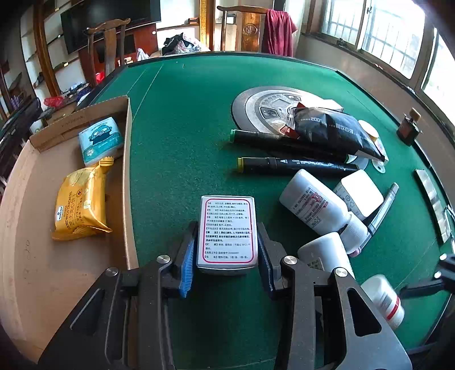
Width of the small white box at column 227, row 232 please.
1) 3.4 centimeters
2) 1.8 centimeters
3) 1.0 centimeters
1
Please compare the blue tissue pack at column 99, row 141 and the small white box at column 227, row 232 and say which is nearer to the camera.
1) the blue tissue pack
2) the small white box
2
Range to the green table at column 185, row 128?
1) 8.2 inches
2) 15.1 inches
1
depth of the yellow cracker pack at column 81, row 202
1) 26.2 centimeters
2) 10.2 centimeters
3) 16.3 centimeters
2
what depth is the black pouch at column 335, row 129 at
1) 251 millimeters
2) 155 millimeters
2
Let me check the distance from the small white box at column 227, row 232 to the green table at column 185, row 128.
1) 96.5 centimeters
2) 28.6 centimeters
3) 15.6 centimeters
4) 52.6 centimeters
3
